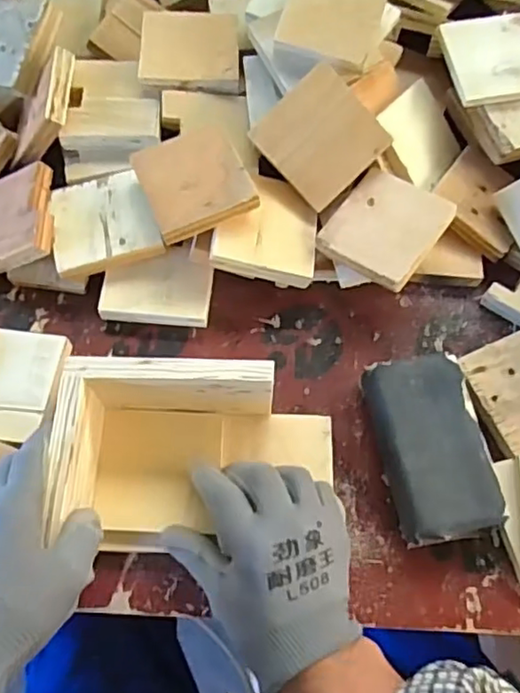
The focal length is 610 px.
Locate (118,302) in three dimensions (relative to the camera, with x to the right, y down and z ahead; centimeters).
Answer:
(-12.0, -3.8, 52.4)

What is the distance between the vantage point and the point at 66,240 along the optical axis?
52.2 cm

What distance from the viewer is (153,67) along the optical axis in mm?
548

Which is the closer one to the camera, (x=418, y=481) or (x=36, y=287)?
(x=418, y=481)

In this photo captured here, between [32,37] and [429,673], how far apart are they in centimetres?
60.1

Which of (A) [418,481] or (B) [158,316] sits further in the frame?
(B) [158,316]

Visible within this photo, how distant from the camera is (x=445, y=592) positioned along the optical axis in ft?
1.487

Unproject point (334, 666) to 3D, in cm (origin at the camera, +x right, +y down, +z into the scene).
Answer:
(4.3, 18.7, 36.1)

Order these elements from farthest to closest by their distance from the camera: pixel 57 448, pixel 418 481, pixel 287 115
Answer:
1. pixel 287 115
2. pixel 418 481
3. pixel 57 448

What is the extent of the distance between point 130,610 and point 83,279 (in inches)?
10.63

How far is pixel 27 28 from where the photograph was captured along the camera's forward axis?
0.565m

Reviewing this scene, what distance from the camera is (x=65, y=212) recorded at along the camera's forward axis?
0.531 m

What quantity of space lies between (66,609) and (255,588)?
0.106 meters

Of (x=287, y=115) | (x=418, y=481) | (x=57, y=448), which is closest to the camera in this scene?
(x=57, y=448)

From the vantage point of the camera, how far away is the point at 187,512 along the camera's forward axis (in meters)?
0.448

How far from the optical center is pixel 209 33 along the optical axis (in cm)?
57.0

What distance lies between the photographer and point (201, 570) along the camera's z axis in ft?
1.345

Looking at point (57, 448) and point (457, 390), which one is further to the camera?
point (457, 390)

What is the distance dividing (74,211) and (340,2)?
29.1 centimetres

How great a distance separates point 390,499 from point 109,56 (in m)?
0.488

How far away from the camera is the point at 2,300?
1.772ft

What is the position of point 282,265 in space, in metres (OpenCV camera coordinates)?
(0.019, -0.067, 0.508)

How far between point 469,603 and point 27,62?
58.9 cm
